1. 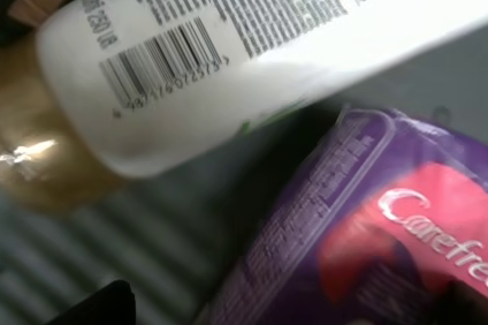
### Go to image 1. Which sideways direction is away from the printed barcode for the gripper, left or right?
right

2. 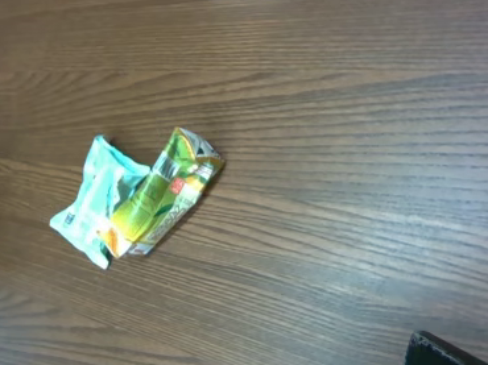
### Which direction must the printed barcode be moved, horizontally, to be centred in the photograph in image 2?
right

